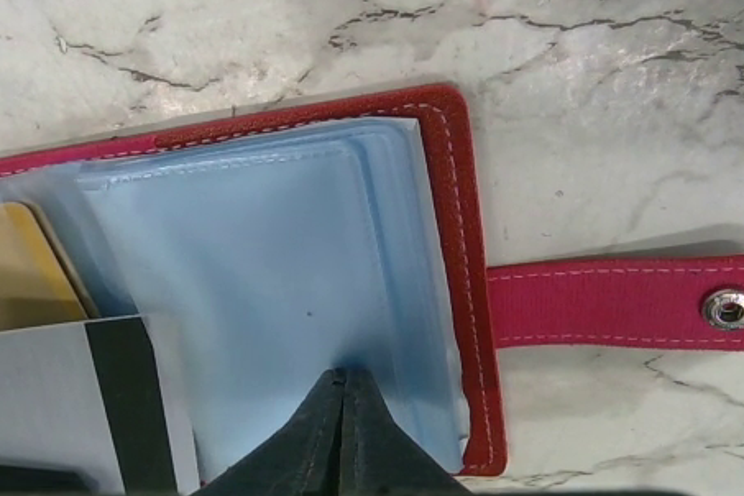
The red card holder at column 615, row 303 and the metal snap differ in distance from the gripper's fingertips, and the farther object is the metal snap.
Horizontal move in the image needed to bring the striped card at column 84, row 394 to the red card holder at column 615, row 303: right.
